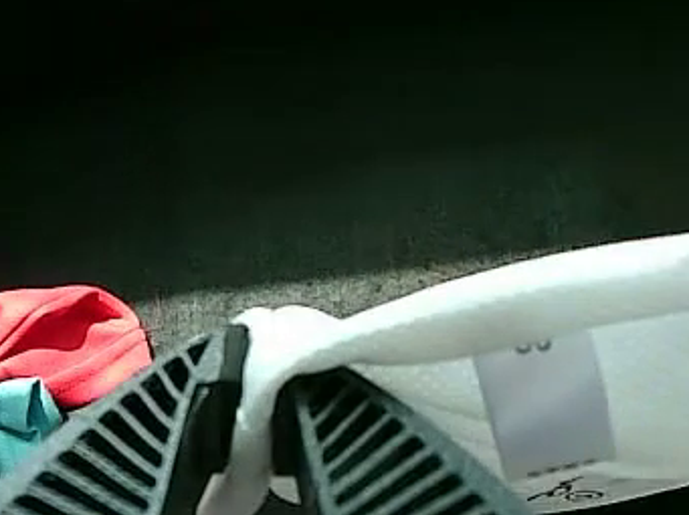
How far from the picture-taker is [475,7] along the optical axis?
49.3 cm

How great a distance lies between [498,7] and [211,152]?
6.79 inches

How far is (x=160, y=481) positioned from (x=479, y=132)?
37.3 cm

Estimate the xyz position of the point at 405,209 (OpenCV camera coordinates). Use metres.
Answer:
(0.029, -0.023, 0.437)

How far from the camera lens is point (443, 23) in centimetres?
49.2

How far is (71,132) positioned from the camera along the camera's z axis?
493mm

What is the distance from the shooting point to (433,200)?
1.431 feet

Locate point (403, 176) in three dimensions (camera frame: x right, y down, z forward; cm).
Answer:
(2.8, -3.9, 44.6)

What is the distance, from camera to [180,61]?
1.662ft

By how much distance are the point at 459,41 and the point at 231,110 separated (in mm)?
126

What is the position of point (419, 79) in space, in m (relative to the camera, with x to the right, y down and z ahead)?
(0.039, -0.092, 0.474)

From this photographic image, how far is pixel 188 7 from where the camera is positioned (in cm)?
52.6

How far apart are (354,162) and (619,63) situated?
0.14 metres

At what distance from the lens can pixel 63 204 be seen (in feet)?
1.53

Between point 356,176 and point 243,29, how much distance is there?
0.409 feet

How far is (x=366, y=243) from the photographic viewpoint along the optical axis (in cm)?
43.1

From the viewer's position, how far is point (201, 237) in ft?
1.46

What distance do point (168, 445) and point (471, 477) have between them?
1.34 inches
